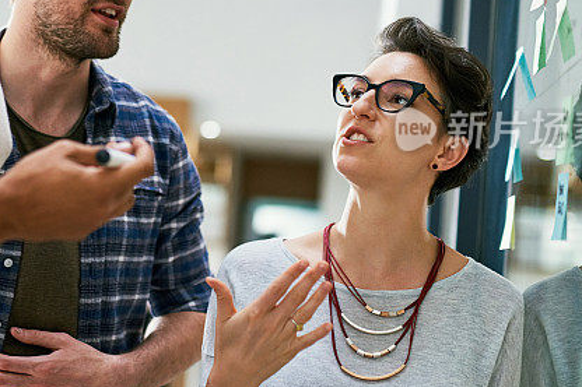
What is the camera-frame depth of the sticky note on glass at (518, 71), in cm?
196.8
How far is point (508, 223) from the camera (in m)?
1.891
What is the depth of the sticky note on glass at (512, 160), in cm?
191.8
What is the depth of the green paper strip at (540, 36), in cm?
183.5
